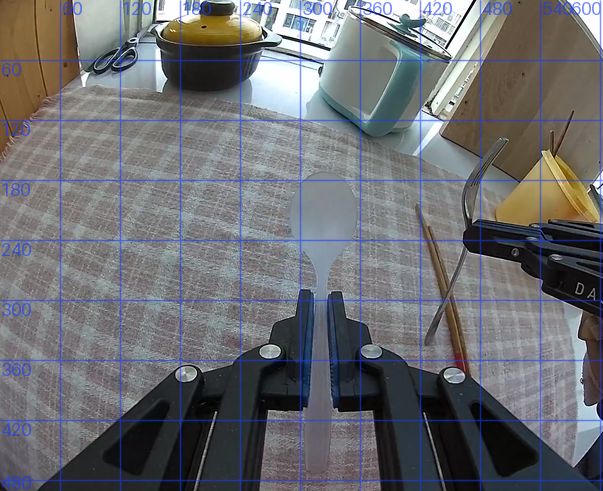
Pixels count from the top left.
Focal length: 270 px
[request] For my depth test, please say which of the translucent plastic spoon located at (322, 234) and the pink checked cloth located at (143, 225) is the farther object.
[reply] pink checked cloth
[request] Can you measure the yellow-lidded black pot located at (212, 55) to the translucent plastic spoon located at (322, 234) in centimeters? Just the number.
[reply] 28.0
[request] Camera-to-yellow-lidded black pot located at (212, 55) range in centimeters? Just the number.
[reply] 25.5
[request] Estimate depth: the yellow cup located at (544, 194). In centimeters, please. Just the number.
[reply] 23.8
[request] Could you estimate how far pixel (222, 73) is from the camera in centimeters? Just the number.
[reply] 29.2
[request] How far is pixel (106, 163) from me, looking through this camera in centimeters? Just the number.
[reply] 21.5
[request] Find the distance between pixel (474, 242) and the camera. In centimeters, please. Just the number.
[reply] 14.2
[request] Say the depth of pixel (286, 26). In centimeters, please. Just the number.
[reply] 40.6
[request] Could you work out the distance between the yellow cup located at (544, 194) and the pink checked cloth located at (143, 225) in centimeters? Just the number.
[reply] 45.4
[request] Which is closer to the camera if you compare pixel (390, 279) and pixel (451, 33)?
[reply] pixel (390, 279)
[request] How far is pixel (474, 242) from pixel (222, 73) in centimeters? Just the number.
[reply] 34.4
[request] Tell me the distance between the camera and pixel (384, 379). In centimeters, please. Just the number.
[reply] 6.7
